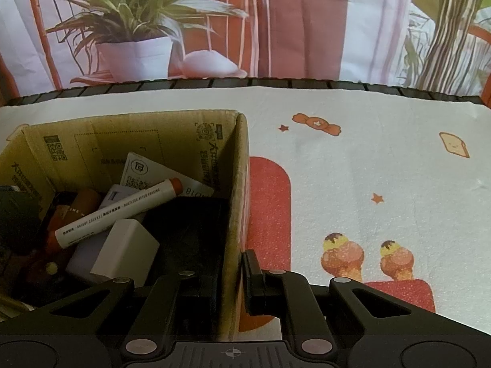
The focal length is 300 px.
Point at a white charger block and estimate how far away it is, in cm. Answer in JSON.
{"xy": [128, 250], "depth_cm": 15.0}
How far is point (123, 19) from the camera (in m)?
0.369
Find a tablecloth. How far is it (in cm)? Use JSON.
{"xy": [384, 169], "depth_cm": 30.1}
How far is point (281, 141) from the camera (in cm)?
33.7
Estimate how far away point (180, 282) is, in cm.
8.7
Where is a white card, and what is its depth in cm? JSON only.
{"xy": [160, 173], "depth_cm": 21.0}
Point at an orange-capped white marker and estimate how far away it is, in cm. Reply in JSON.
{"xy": [116, 213], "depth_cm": 16.9}
